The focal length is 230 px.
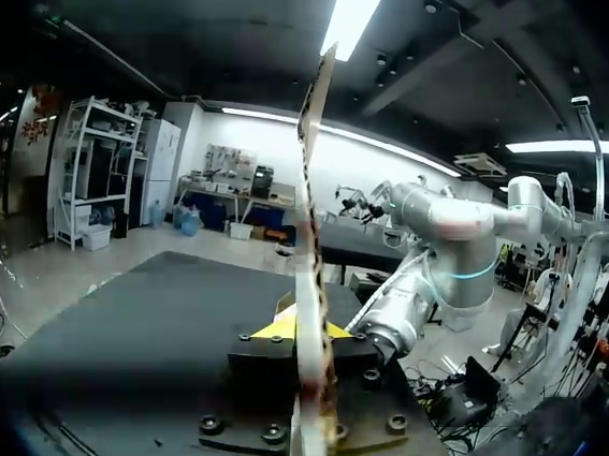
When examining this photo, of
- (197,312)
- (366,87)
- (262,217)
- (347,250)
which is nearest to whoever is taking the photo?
(197,312)

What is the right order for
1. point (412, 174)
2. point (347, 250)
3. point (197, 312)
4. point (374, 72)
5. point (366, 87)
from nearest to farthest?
point (197, 312) → point (347, 250) → point (374, 72) → point (366, 87) → point (412, 174)

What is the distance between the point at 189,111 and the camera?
3.905m

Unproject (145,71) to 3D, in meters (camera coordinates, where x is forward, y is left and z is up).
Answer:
(2.719, 3.013, 3.014)

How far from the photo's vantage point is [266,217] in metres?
4.497

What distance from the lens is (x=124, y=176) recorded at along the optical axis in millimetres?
2565

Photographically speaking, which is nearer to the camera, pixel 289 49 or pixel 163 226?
pixel 289 49

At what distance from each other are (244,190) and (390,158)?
135.18 inches

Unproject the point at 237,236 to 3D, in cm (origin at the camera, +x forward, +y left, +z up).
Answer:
(401.2, 121.2, -15.3)

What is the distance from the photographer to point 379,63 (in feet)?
8.508

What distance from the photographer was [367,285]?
2138 millimetres

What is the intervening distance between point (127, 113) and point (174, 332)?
3.511m

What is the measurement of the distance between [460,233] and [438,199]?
0.315 ft

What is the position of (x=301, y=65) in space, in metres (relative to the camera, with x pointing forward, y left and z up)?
(3.178, 0.052, 2.790)

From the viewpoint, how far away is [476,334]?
6.094 feet

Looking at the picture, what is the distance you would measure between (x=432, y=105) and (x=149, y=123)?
508.0cm

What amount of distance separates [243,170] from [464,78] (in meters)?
4.554

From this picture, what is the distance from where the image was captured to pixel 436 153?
467.0cm

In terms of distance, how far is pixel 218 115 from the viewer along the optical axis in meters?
4.552

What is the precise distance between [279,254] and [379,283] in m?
1.087

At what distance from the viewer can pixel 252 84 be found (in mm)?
4039

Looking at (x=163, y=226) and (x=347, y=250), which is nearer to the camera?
(x=347, y=250)

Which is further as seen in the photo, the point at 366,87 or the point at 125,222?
the point at 366,87
